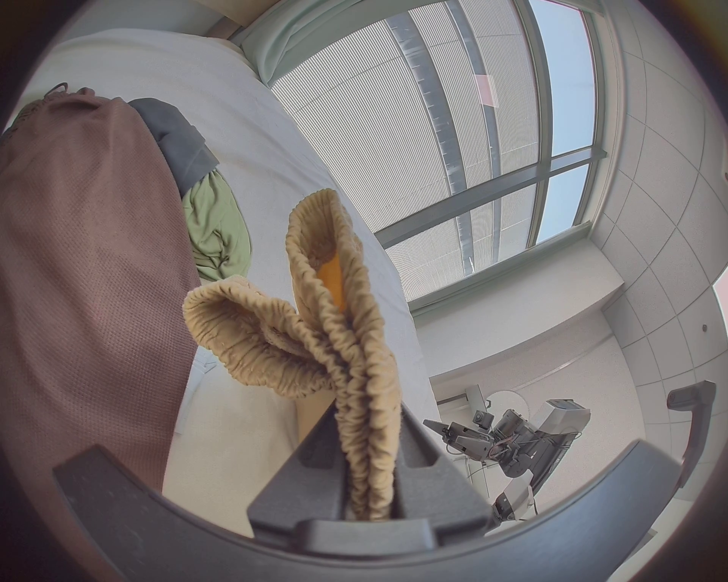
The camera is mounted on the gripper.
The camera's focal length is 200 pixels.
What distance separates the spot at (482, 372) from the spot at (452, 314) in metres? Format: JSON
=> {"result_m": 0.97}
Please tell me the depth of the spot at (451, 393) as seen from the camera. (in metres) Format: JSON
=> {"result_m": 2.30}
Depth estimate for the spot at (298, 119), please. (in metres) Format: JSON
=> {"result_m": 0.78}
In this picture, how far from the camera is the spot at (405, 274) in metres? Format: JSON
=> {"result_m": 1.94}
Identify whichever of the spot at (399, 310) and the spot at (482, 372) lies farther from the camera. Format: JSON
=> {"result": "spot at (482, 372)"}
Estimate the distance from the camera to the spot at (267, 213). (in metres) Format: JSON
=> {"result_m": 0.33}
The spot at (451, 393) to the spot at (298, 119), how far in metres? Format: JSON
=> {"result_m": 3.10}
